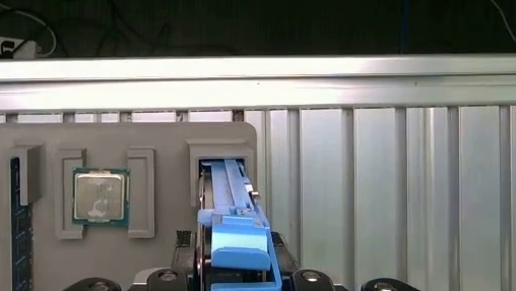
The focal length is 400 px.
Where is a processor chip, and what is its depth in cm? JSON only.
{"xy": [99, 197], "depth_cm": 26.4}
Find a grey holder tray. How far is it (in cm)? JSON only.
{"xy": [156, 139], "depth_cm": 27.9}
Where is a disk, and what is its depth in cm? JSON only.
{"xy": [237, 236], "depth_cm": 12.8}
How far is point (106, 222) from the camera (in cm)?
26.6
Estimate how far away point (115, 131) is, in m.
0.278
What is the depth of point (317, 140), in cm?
29.2
